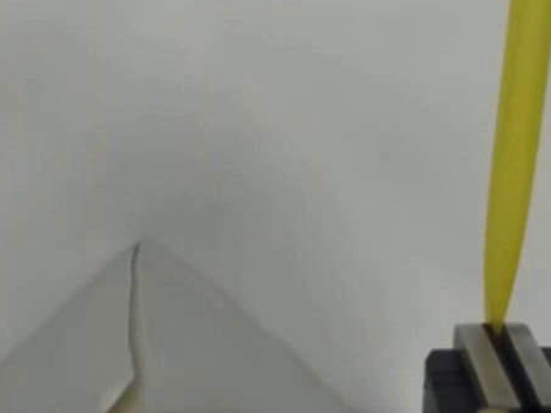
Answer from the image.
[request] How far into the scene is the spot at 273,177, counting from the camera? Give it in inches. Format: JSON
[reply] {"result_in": 11.6}
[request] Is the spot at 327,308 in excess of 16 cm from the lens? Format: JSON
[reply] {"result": true}
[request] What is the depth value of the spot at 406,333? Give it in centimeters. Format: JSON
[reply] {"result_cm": 33.2}
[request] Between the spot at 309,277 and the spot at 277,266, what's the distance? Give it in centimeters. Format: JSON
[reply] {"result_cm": 1.3}
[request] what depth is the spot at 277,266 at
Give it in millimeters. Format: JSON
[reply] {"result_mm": 309}
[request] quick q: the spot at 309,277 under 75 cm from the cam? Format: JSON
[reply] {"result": true}
